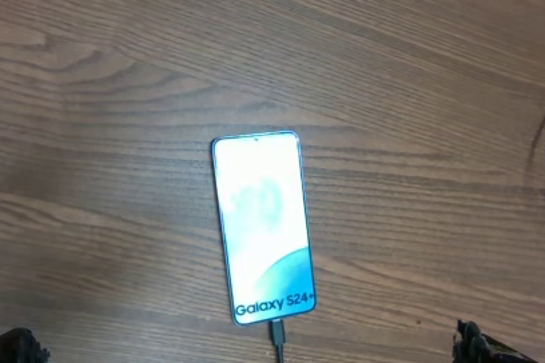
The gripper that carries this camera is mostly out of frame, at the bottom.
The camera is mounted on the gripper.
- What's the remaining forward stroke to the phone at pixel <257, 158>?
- 267 millimetres
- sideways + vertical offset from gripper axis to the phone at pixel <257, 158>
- 5 millimetres right, 56 millimetres down
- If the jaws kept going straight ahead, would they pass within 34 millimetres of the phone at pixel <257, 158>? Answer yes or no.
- No
